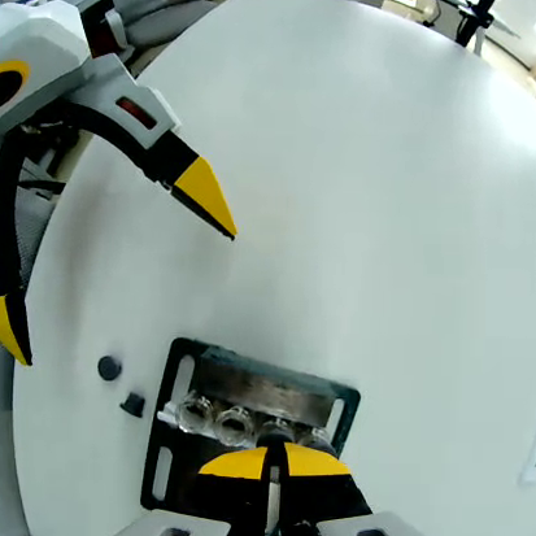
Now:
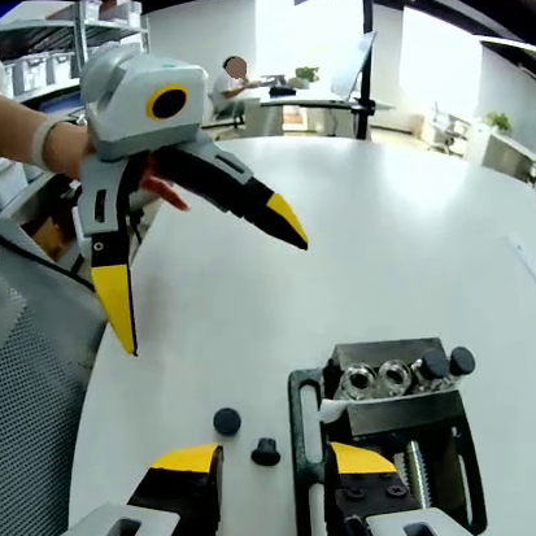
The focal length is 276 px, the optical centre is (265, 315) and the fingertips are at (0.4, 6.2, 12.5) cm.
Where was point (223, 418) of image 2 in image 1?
[106, 366]
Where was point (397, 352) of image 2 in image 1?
[268, 394]
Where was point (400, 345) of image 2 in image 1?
[278, 387]
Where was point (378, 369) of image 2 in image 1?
[219, 413]
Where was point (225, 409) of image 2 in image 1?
[109, 358]
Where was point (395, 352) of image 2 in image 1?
[265, 392]
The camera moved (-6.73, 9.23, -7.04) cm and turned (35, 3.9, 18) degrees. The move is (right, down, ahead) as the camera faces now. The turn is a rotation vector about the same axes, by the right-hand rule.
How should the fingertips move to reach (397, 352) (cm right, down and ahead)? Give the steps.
In image 1: (268, 394)
Lens distortion: large, but it has little effect on this depth
Corrected for the turn = (268, 394) rotated by (-35, -3.9, -18) degrees = (319, 645)
Shift in y = 645 − 352 = 293 px
Pixels from centre = 645 − 315 = 330 px
Depth = (focal length × move down − pixels from centre × move ahead) / shift = (276 × 9.23 − 330 × (-7.04)) / 293 = (2547.48 − (-2323.2)) / 293 = 4870.68 / 293 = 16.6 cm
Right of the camera ≈ 8.7 cm
Down from the camera ≈ 2.5 cm
From the fingertips = (right, down, depth) − fingertips = (8.7, 2.5, 16.6) − (0.4, 6.2, 12.5) = (8.3, -3.7, 4.1) cm
If I closed now, would that point be between the fingertips? no
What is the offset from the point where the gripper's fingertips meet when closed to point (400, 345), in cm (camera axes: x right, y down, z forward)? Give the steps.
In image 1: (278, 387)
Lens distortion: large, but it has little effect on this depth
Corrected for the turn = (278, 387) rotated by (-35, -3.9, -18) degrees = (328, 624)
Shift in y = 624 − 345 = 279 px
Pixels from centre = 624 − 315 = 309 px
Depth = (focal length × move down − pixels from centre × move ahead) / shift = (276 × 9.23 − 309 × (-7.04)) / 279 = (2547.48 − (-2175.36)) / 279 = 4722.84 / 279 = 16.9 cm
Right of the camera ≈ 9.0 cm
Down from the camera ≈ 2.1 cm
From the fingertips = (right, down, depth) − fingertips = (9.0, 2.1, 16.9) − (0.4, 6.2, 12.5) = (8.6, -4.1, 4.4) cm
If I closed now, would that point be between the fingertips? no
